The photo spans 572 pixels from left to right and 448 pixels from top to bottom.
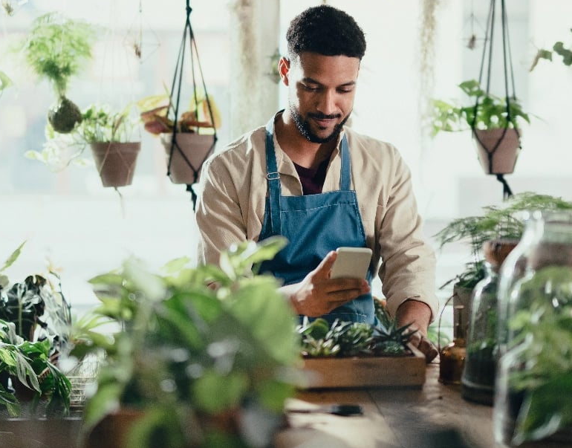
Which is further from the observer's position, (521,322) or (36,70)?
(36,70)

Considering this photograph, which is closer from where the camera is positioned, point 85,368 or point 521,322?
point 521,322

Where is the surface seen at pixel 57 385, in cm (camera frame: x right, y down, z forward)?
(-60, 42, 225)

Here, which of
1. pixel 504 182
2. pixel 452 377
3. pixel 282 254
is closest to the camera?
pixel 452 377

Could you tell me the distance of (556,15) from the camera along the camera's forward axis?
11.0 ft

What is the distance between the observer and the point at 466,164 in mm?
3447

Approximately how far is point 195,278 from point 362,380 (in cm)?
55

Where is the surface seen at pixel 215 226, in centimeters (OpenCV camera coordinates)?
(-21, 1, 261)

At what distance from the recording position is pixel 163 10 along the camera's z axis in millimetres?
3208

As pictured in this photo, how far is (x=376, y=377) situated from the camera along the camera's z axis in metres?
1.55

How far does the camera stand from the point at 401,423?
133 cm

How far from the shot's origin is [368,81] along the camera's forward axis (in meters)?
3.29

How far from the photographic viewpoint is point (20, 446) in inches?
82.2

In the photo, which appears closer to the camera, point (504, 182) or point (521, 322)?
point (521, 322)

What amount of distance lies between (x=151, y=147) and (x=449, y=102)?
1200 mm

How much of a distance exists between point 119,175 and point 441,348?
5.14 feet

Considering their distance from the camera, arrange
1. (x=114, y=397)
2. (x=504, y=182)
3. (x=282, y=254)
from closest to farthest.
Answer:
(x=114, y=397), (x=282, y=254), (x=504, y=182)

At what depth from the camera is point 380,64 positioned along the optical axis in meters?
3.31

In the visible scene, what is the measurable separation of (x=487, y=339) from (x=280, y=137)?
1.46 meters

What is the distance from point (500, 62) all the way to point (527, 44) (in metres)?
0.13

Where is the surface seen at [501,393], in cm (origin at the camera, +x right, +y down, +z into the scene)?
(29, 23, 114)

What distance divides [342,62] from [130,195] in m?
1.11

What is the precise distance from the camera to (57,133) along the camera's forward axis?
300cm
